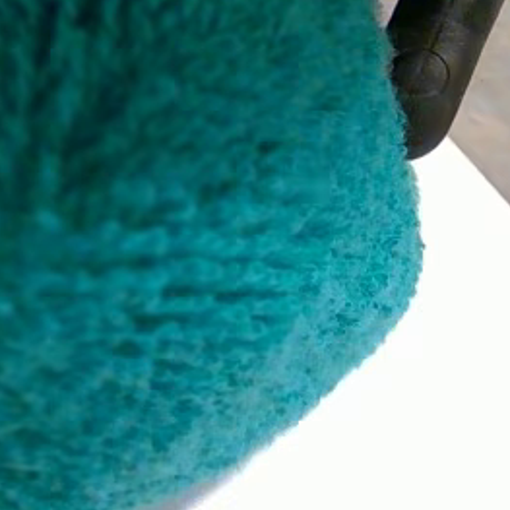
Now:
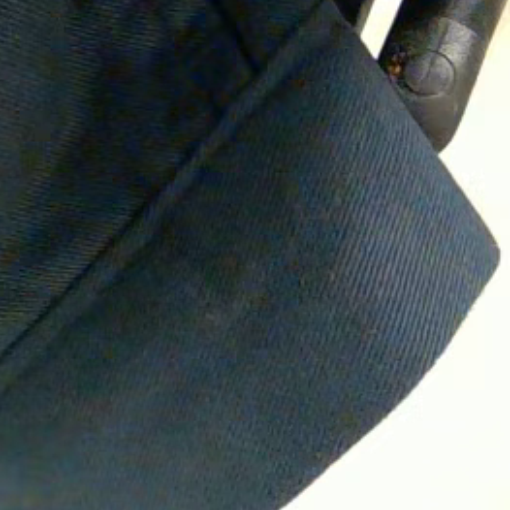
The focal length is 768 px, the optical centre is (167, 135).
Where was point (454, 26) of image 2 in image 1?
moved
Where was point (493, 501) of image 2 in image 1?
out of view
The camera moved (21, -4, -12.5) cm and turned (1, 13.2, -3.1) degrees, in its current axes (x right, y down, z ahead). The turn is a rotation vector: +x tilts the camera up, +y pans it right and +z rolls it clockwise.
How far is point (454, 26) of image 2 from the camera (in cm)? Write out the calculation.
In image 1: it moved, so can't triangulate
Depth by eye ≈ 11.4 cm
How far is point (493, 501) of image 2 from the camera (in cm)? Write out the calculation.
In image 1: out of view, so can't triangulate
Depth by eye ≈ 57.7 cm
